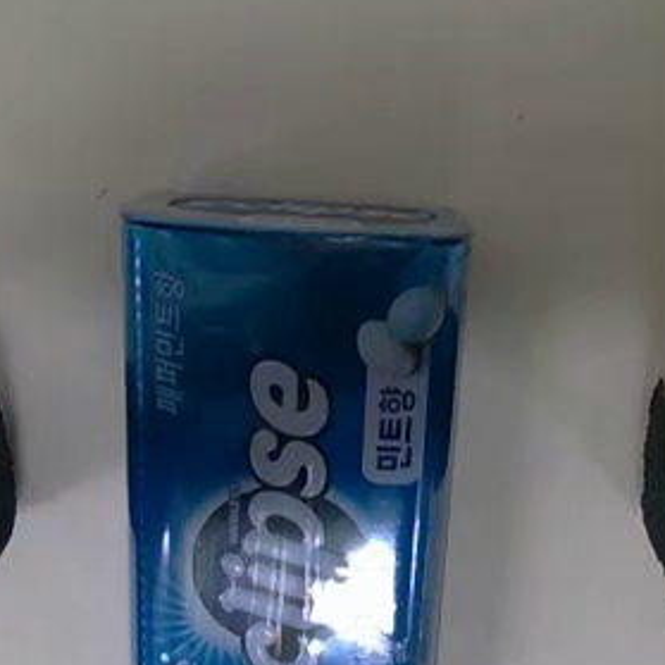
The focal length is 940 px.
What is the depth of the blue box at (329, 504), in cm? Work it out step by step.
Real span ≈ 3.6 cm
Endpoints: (132, 493), (444, 511)
Apparent span = sqrt((444 - 132)^2 + (511 - 493)^2) = 313 px
Distance = focal length * real span / apparent span = 940 * 3.6 / 313 = 10.8 cm
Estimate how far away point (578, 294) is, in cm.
12.4
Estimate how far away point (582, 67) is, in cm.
11.7
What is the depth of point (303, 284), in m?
0.101
